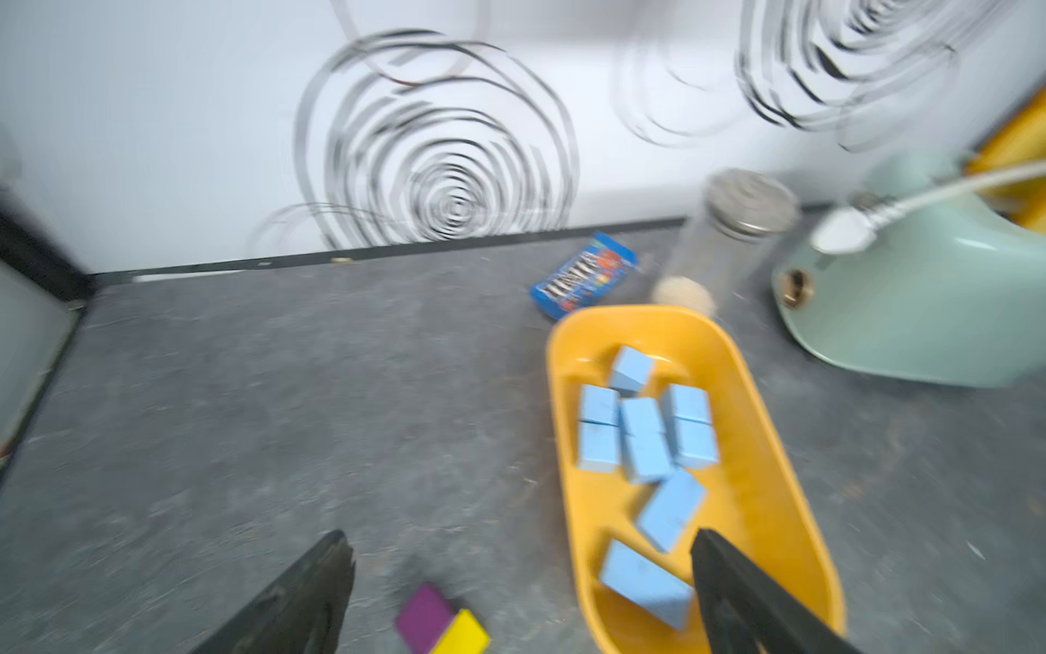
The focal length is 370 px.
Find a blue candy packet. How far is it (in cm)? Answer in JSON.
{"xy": [583, 275], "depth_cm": 42.2}
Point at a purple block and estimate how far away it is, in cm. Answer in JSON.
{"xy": [425, 615], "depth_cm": 23.7}
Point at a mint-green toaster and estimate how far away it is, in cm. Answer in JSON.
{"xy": [916, 305], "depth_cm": 30.0}
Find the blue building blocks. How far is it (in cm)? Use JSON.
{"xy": [646, 447], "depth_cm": 29.8}
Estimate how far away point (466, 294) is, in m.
0.41
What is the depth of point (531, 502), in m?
0.30
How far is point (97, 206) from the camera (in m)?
0.38
